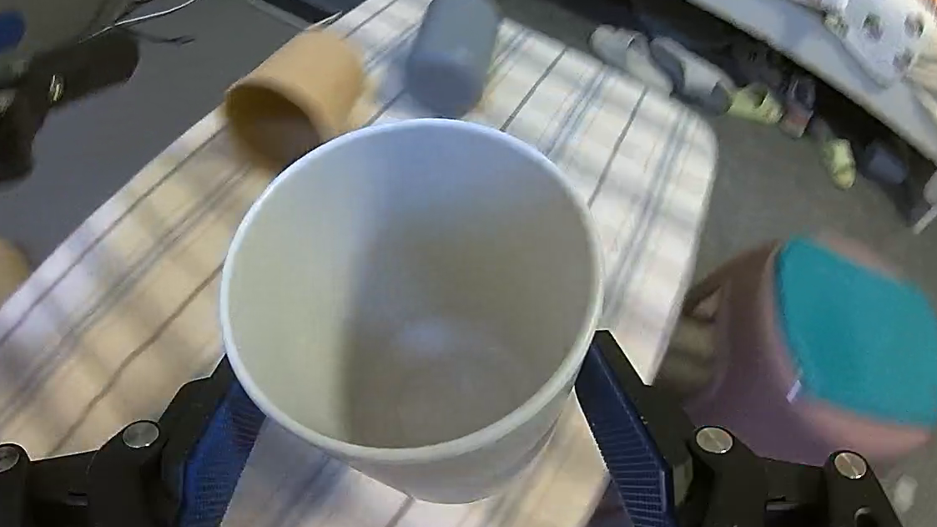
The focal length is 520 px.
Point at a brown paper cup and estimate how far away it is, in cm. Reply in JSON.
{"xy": [292, 87], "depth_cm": 31.8}
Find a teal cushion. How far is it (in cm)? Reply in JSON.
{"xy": [862, 331], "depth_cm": 37.9}
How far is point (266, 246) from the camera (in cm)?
10.4
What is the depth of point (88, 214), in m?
0.563
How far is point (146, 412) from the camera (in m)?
0.260
